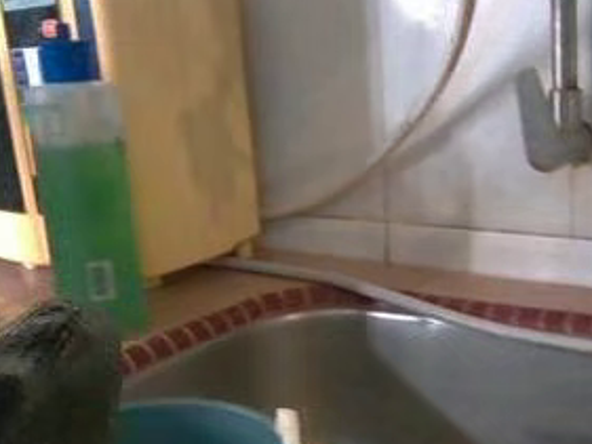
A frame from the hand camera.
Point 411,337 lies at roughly 0.63 m from the camera.
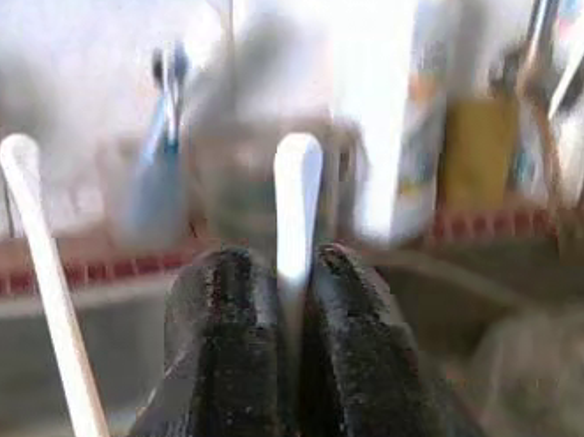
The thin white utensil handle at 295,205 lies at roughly 0.09 m from the camera.
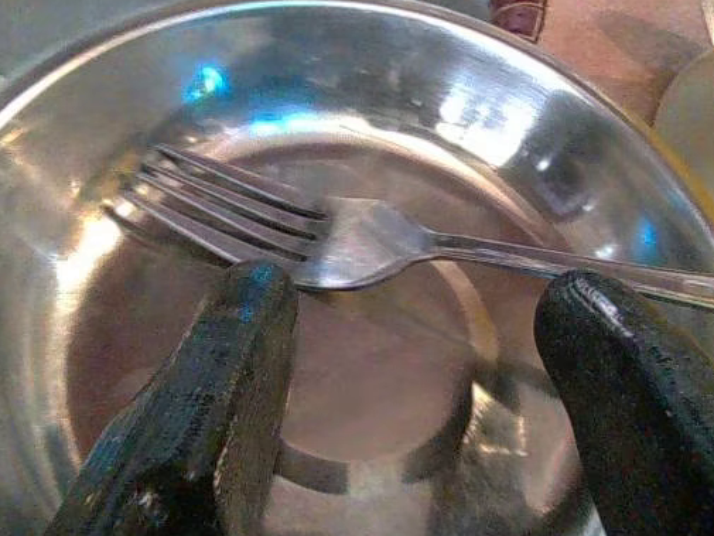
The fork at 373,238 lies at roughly 0.13 m from the camera.
